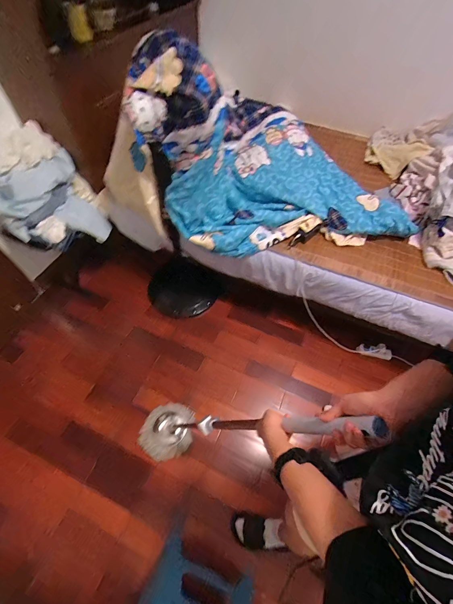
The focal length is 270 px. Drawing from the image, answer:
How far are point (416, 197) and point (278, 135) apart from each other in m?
0.80

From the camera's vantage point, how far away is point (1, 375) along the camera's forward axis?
1.46 meters

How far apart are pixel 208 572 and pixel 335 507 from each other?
856 millimetres

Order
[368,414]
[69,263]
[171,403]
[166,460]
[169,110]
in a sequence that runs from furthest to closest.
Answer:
1. [69,263]
2. [171,403]
3. [166,460]
4. [169,110]
5. [368,414]

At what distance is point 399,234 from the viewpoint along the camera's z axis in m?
1.31

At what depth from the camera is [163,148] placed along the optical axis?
41.55 inches

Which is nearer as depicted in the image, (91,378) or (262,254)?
(262,254)

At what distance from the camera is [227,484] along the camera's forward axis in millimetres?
1201

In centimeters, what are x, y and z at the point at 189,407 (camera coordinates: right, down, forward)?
(-19.0, 54.5, 139.4)

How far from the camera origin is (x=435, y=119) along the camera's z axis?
1829 mm

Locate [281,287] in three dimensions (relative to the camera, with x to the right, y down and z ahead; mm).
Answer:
(275, -74, 1364)

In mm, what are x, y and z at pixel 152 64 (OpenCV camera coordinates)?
(-244, -787, 896)

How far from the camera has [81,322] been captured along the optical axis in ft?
5.89

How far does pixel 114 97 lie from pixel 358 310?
1.66 m

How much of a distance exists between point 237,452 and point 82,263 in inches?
56.85

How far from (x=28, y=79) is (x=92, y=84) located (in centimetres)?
34.0

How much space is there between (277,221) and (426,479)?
3.703 feet

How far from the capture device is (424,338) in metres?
1.22

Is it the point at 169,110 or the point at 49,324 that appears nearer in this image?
the point at 169,110

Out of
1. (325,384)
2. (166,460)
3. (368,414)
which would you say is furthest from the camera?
(325,384)

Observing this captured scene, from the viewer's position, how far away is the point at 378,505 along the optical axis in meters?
0.27

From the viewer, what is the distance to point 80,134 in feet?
4.16

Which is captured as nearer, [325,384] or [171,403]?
[171,403]
